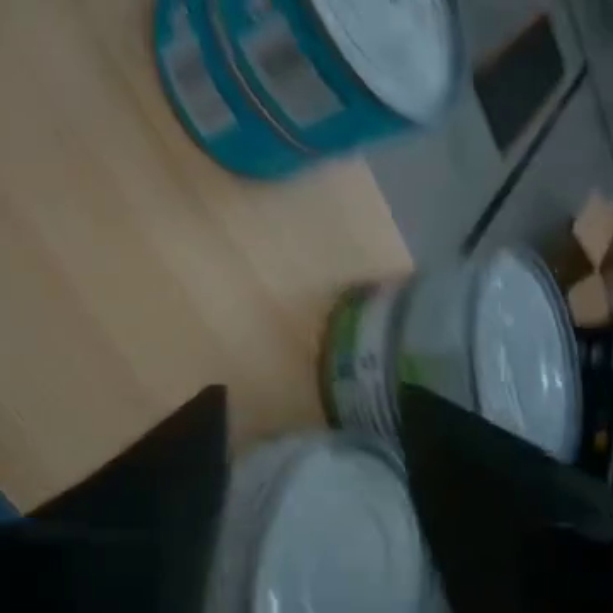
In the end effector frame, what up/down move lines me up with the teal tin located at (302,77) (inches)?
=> Up: 2.4 in
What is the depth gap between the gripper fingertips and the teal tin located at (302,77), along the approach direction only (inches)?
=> Around 2.6 in
